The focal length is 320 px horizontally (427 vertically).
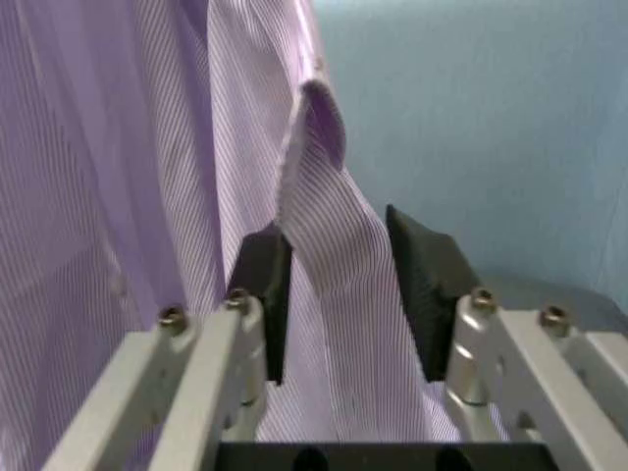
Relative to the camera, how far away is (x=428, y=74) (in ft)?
1.665

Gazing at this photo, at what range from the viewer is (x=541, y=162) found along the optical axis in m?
0.497

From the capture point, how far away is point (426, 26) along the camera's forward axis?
1.627 ft

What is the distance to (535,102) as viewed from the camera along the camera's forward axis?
47.6cm

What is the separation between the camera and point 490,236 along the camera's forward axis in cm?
55.8

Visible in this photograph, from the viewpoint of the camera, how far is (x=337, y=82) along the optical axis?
548 mm

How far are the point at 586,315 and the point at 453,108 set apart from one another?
1.002ft

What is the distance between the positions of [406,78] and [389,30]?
64 millimetres

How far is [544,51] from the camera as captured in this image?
0.457 m

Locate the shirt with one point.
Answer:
(147, 196)

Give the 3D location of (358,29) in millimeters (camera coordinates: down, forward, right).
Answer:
(-257, 523, 78)

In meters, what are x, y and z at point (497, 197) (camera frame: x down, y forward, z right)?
(-0.050, 0.533, 0.314)

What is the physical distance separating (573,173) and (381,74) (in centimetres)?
31.7

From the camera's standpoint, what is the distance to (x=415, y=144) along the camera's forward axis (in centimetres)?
54.2

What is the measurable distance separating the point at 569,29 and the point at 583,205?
19.5 cm
